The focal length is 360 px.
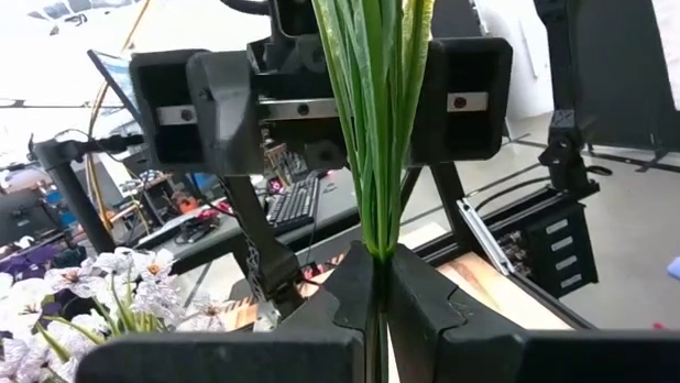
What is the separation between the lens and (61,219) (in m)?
3.492

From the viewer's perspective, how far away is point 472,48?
0.173 m

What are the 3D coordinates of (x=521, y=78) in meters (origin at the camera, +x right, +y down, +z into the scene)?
(1.931, -1.203, 3.759)

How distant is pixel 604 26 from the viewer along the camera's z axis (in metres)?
2.187

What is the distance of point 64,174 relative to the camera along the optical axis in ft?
3.025

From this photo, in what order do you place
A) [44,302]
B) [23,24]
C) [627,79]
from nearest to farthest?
[44,302], [627,79], [23,24]

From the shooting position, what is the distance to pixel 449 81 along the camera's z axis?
0.178 metres

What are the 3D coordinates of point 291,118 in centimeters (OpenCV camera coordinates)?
(-2.5, -3.7, 18.2)

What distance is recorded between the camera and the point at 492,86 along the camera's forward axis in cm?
17.6

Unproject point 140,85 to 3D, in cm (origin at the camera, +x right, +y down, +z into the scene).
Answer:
(-9.8, -5.2, 17.7)

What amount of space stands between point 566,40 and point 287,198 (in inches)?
35.18

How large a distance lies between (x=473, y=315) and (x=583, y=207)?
76.0 centimetres

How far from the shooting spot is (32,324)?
19.3 cm

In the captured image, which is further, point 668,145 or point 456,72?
point 668,145

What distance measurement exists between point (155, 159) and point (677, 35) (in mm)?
2556

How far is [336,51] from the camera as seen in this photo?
9.7 cm

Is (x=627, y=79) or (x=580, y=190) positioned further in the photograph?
(x=627, y=79)

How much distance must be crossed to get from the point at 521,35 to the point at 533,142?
3.619 ft

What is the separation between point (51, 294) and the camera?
20.7cm

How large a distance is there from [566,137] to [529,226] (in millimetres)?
177

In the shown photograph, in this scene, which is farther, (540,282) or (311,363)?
(540,282)

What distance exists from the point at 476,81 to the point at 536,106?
13.910 ft

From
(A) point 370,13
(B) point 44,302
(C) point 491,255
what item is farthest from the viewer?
(C) point 491,255
